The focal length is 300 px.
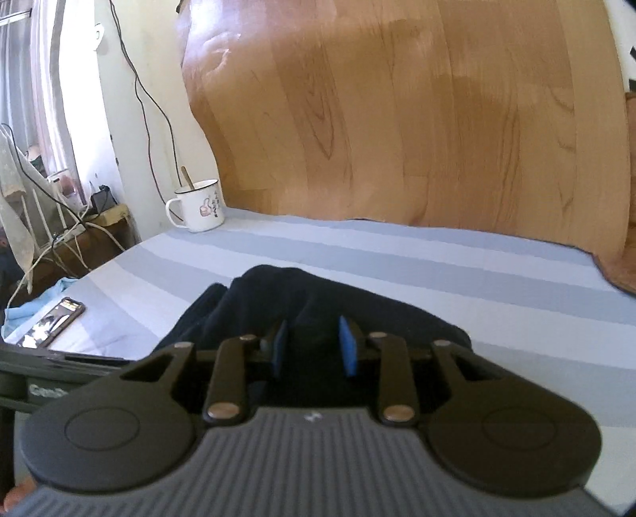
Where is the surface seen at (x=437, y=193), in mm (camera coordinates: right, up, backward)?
(180, 93, -399)

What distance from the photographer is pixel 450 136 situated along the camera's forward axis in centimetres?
34.8

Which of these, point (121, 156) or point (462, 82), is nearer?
point (462, 82)

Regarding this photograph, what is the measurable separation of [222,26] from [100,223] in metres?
0.508

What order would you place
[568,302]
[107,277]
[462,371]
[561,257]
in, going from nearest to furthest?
1. [462,371]
2. [568,302]
3. [561,257]
4. [107,277]

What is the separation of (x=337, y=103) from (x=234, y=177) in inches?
11.14

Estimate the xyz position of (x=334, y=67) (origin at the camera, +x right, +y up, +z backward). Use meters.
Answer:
(0.030, 0.278, -0.368)

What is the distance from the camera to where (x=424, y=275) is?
298 mm

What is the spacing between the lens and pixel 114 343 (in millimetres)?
264

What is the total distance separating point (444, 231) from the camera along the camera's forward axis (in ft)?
1.300

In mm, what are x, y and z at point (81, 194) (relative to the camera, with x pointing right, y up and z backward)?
(-642, 177, -624)

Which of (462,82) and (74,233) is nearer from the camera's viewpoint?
(462,82)

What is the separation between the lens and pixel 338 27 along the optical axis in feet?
1.073

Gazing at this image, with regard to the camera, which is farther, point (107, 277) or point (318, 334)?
point (107, 277)

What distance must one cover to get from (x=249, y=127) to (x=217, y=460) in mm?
543

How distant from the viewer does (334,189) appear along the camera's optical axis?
487 mm

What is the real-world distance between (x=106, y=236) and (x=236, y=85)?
457 millimetres

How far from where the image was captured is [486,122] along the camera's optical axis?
312 millimetres

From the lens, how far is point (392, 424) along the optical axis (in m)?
0.053

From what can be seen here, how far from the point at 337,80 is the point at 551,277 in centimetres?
38.4

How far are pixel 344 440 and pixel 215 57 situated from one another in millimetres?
581

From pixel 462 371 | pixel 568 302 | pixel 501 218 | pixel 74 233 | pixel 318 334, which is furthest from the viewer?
pixel 74 233

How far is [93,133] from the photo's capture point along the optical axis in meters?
0.547
